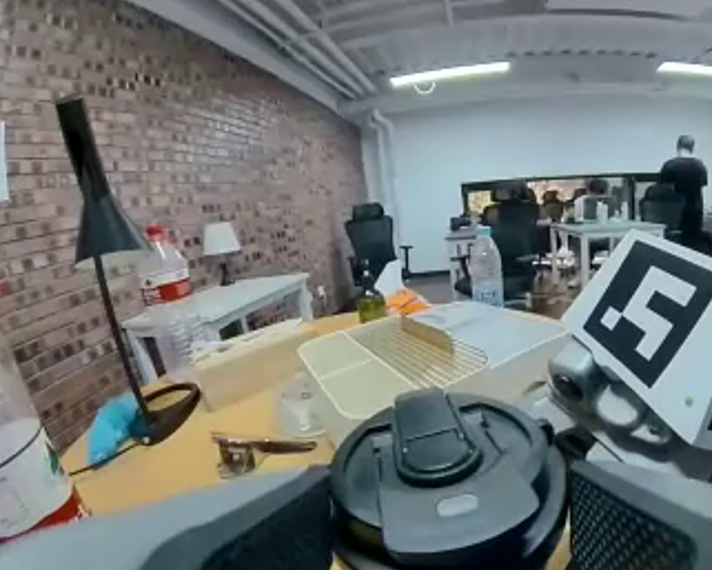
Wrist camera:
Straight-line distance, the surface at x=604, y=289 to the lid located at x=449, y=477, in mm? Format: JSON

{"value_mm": 113}

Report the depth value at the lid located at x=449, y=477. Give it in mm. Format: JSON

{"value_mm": 84}

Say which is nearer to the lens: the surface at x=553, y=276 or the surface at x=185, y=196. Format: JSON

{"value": "surface at x=185, y=196"}

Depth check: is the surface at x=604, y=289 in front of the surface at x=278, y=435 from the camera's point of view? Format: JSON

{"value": true}

